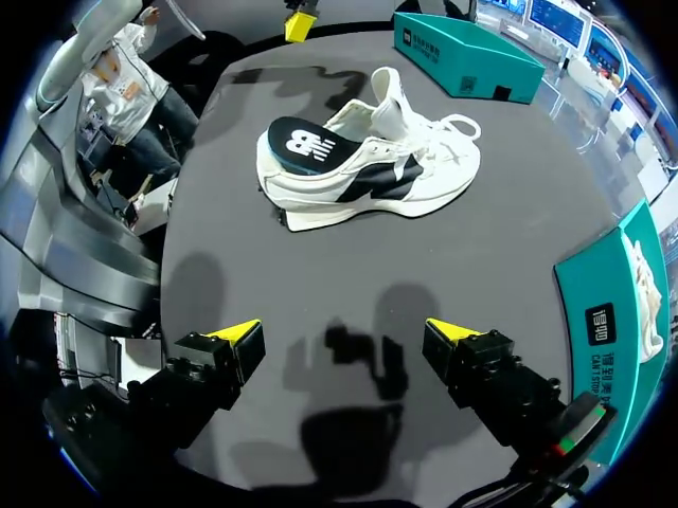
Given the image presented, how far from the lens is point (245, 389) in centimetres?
21.7

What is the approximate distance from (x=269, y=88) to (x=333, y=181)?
462 mm

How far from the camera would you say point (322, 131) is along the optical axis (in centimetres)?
21.6

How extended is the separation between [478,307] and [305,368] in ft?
0.703

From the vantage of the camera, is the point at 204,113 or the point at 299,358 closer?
the point at 299,358

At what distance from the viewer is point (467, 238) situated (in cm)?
25.8

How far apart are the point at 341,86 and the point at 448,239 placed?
409 mm

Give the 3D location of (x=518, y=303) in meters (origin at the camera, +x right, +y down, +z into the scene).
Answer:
(0.229, 0.076, 0.217)

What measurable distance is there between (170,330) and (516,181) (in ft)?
1.996

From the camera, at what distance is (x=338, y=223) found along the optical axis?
0.287m

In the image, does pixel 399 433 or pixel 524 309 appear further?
pixel 524 309

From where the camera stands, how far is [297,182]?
210 millimetres

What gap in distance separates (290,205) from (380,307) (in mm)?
151

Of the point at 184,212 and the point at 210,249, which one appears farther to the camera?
the point at 184,212

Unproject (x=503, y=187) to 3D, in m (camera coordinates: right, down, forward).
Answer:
(0.257, -0.090, 0.280)

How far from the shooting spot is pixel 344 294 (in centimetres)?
25.2

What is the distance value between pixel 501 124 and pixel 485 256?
0.324 m

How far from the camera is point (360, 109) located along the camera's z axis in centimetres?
20.8

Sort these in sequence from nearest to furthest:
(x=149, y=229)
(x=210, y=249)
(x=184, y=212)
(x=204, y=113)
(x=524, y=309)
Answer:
(x=524, y=309) → (x=210, y=249) → (x=184, y=212) → (x=204, y=113) → (x=149, y=229)

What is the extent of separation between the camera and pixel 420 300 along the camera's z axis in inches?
9.42

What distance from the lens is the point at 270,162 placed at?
0.651ft

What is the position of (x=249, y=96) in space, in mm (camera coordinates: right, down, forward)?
(-239, -385, 457)

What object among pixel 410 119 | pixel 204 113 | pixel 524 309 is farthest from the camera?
pixel 204 113
